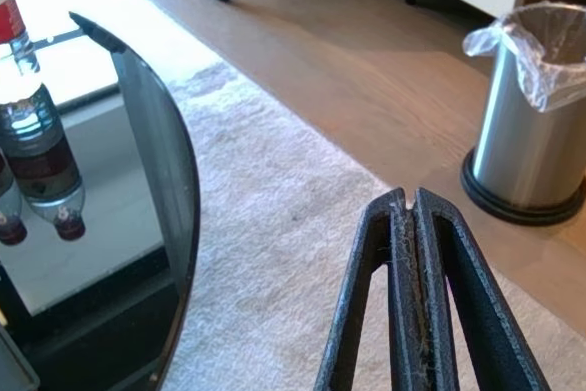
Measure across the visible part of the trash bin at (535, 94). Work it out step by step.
True size ≈ 36.2 cm
Opposite edges: (493, 214), (568, 5)
Apparent size = √((568 - 493)² + (214 - 5)²) = 222 px
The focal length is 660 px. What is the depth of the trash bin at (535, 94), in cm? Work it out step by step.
Depth = focal length · true size / apparent size = 660 · 36.2 / 222 = 107.6 cm
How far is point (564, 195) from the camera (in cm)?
112.6
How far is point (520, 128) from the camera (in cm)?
104.5
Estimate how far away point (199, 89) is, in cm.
139.1
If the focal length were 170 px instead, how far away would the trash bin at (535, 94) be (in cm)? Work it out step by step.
Depth = focal length · true size / apparent size = 170 · 36.2 / 222 = 27.7 cm
